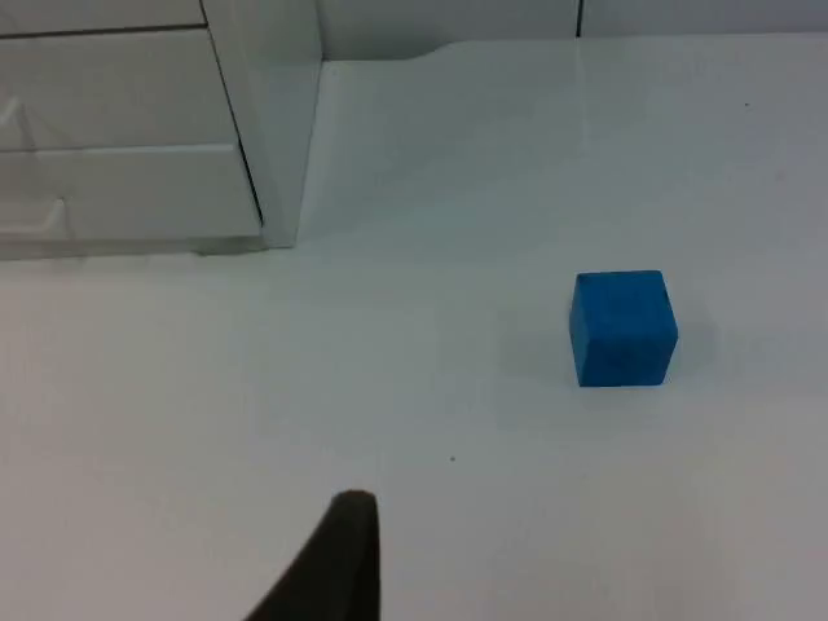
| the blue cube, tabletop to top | 2.0 in. |
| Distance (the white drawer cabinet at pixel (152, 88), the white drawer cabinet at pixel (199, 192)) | 2.8 in. |
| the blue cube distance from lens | 17.2 in. |
